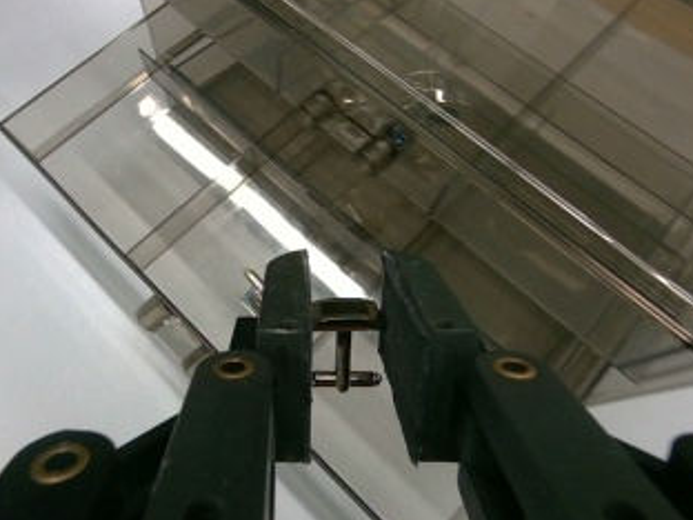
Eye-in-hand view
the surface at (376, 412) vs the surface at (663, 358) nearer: the surface at (663, 358)
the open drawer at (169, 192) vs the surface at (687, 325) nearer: the surface at (687, 325)
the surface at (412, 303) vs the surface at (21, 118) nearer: the surface at (412, 303)
